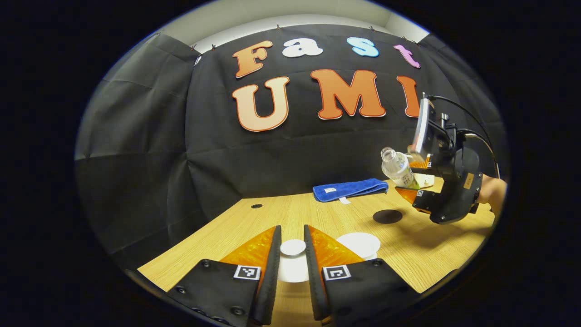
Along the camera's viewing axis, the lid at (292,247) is 10.4 centimetres out.
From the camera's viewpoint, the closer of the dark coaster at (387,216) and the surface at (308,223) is the dark coaster at (387,216).
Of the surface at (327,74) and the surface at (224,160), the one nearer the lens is the surface at (327,74).
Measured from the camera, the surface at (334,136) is 67.7 centimetres away.
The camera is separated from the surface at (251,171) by 76.4 centimetres.
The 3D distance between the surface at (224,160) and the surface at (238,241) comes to 53.3 centimetres.
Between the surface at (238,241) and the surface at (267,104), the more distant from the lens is the surface at (267,104).
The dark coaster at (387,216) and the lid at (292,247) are 40.3 centimetres apart.
